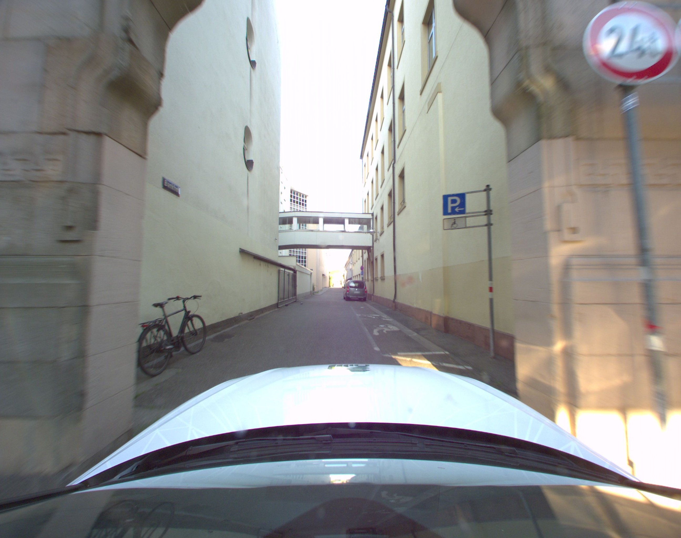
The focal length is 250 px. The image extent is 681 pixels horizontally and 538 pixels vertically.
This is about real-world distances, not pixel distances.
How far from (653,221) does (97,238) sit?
4.30 meters

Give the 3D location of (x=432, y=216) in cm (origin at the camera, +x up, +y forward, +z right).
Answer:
(148, 757, 258)

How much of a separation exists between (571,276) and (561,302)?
0.70 feet

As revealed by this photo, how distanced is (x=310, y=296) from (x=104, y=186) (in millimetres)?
26225

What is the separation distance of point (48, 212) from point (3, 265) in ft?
1.57

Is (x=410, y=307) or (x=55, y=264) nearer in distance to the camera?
(x=55, y=264)

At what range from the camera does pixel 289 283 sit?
1621 cm

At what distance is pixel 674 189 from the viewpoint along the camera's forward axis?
206 centimetres

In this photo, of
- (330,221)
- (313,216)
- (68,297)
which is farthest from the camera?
(330,221)

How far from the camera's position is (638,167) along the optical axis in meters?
2.06

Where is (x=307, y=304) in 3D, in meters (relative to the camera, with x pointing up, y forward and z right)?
(-2.44, 16.80, -2.51)

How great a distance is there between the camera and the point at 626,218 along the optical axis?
6.62 feet

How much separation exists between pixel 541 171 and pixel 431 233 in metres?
5.75

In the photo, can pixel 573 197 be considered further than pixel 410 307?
No

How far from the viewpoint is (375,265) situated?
19.9 m

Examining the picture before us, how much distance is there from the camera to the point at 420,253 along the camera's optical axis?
29.7 ft

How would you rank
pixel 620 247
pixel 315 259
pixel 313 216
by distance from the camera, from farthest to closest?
1. pixel 315 259
2. pixel 313 216
3. pixel 620 247

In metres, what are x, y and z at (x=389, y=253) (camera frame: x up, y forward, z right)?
(0.79, 14.49, 2.51)

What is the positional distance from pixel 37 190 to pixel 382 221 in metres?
16.5

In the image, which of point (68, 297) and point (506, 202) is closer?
point (68, 297)

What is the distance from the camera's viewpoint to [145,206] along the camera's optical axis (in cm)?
229

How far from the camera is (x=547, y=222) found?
2.01m

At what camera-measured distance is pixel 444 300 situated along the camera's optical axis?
22.2 feet
